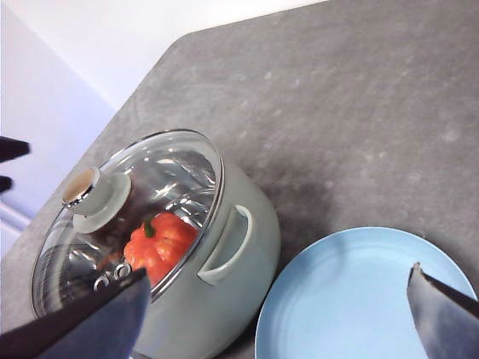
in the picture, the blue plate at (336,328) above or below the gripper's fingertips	below
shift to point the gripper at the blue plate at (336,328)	right by 5.5 centimetres, then down by 17.2 centimetres
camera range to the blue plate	36.7 centimetres
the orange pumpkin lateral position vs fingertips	left by 12.6 centimetres
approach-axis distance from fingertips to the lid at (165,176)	33.7 centimetres
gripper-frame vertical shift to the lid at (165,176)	down by 6.8 centimetres
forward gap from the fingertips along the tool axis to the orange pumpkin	24.2 centimetres
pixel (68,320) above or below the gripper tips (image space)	below
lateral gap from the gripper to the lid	left by 13.9 centimetres
